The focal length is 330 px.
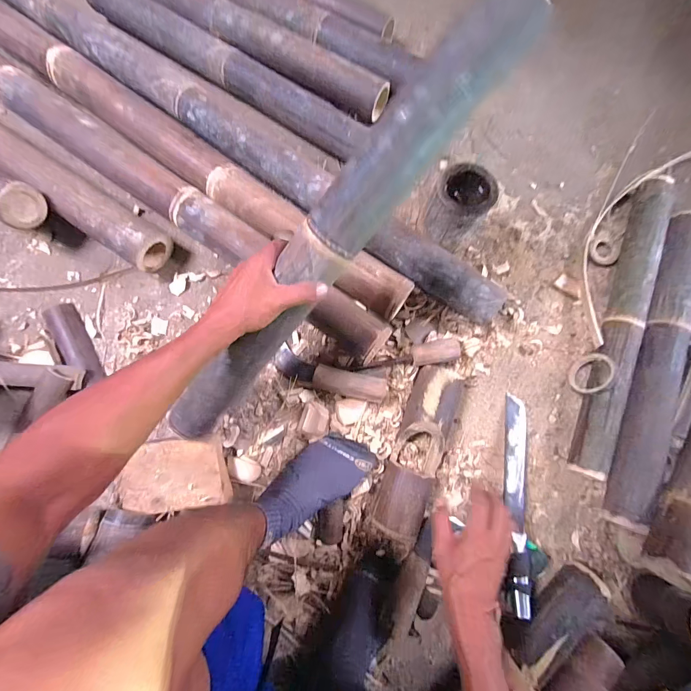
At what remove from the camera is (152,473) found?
0.549 meters

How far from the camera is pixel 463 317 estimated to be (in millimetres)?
619

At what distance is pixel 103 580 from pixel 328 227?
33.7cm

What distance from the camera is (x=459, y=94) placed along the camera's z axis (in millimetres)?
311

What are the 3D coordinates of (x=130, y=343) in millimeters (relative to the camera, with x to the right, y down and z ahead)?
(-401, -4, 620)

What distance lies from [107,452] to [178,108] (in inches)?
25.41

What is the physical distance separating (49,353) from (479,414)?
802 mm

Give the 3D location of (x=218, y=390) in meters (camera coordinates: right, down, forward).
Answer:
(-0.181, 0.063, 0.474)

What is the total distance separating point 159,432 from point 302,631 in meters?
0.405

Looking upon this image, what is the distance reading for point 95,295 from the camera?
25.25 inches

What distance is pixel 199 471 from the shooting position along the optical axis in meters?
0.547

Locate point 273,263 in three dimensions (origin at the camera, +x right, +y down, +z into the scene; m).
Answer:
(-0.087, -0.100, 0.404)

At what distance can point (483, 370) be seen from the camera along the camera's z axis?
2.023 feet

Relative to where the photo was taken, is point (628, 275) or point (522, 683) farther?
point (628, 275)

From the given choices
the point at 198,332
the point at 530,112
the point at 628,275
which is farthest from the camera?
the point at 530,112

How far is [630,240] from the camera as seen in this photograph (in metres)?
0.632

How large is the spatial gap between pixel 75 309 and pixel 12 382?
0.156 meters

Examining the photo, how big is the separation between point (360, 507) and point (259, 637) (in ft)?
0.736

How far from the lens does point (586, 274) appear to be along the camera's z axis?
63.4cm

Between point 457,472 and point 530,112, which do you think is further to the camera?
point 530,112

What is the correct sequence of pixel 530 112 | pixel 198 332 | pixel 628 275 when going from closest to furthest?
pixel 198 332 < pixel 628 275 < pixel 530 112

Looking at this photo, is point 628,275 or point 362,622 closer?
point 362,622

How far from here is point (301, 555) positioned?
1.812 feet
